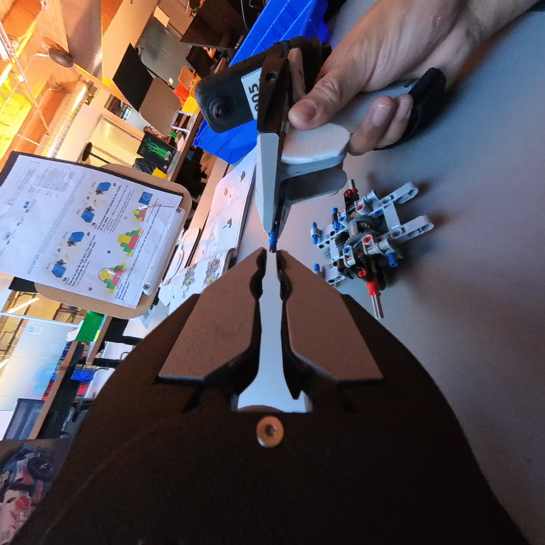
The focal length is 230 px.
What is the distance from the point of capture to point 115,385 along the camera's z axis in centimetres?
6.3

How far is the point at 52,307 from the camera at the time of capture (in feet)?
15.84

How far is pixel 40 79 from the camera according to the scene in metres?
4.45

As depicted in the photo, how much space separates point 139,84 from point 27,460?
2.05 m

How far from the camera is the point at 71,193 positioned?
529mm

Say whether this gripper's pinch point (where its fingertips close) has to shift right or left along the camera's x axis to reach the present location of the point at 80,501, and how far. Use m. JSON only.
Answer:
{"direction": "left", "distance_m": 0.034}

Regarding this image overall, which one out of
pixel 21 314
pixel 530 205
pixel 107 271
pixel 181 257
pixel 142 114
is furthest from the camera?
pixel 21 314

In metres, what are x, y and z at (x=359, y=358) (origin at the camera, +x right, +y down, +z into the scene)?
(0.027, 0.026, 0.070)

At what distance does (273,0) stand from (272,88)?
44.9cm

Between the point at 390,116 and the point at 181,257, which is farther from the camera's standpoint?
the point at 181,257

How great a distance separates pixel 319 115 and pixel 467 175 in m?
0.10

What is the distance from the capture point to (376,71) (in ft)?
0.50

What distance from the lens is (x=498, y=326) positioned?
112 mm

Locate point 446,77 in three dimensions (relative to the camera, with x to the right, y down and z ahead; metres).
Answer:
(0.120, -0.134, 0.157)

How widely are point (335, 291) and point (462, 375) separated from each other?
0.278ft

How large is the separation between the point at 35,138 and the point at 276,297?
7.43 metres

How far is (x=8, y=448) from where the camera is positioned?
1.506ft

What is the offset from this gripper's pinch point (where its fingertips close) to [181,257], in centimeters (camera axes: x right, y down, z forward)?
(-25.2, -2.6, 48.3)

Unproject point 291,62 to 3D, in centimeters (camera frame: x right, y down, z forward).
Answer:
(1.4, -15.4, 16.8)

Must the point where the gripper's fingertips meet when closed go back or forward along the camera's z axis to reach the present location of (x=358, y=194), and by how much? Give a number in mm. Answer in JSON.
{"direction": "forward", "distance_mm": 45}

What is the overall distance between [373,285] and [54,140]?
24.186ft

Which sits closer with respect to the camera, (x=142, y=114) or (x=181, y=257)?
(x=181, y=257)

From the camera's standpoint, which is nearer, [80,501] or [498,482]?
[80,501]

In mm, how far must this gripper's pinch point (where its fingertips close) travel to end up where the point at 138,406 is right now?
111

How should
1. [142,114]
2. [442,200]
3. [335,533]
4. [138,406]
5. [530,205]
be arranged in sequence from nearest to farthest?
1. [335,533]
2. [138,406]
3. [530,205]
4. [442,200]
5. [142,114]

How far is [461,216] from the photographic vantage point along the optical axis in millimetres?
142

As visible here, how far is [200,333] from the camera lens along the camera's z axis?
0.255ft
